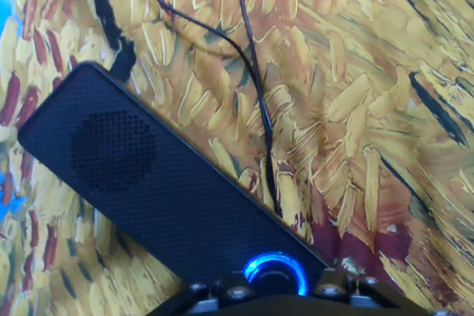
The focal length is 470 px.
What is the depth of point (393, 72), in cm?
33.4
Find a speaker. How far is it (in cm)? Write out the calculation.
Position in the image: (94, 135)
Edges: (137, 241), (206, 160)
Apparent size = sqrt((206 - 137)**2 + (241 - 160)**2) = 106 px
Actual size ~ 5.8 cm
Distance = focal length * actual size / apparent size = 470 * 5.8 / 106 = 25.7 cm
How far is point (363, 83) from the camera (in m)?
0.331
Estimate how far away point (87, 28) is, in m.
0.308
